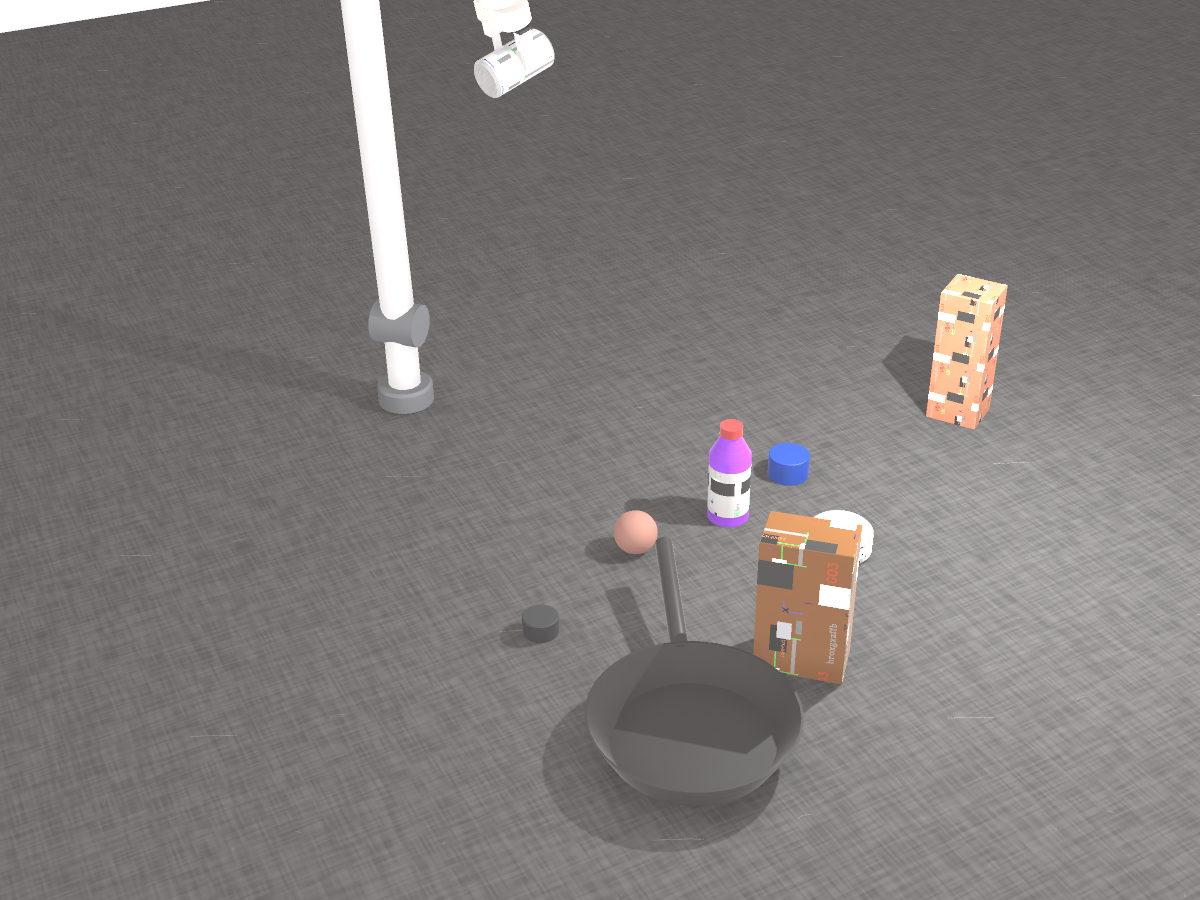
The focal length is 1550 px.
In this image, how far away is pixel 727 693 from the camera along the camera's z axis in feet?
5.84

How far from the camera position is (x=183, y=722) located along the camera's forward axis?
69.19 inches

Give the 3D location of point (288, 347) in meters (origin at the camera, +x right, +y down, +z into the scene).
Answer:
(-0.498, -0.164, 2.479)

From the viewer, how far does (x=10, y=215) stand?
2.92 m

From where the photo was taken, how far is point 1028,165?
3055 millimetres

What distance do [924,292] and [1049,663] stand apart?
942 mm

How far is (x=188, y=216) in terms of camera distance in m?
2.90

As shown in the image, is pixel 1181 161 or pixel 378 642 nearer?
pixel 378 642

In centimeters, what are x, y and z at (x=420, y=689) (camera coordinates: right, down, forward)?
(-20.8, 27.8, 179.9)

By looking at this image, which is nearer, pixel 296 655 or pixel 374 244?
pixel 296 655

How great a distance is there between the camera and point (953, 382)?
87.79 inches

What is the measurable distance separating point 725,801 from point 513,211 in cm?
153.4

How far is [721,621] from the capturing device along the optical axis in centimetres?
189.5

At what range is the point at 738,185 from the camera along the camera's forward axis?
9.813 ft

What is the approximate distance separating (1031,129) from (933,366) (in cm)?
119.3

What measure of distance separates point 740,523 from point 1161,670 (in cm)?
55.5

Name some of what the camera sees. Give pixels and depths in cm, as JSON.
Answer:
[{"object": "ball", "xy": [635, 532], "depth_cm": 197.5}, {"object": "box", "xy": [966, 350], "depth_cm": 219.4}]

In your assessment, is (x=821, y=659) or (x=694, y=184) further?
(x=694, y=184)
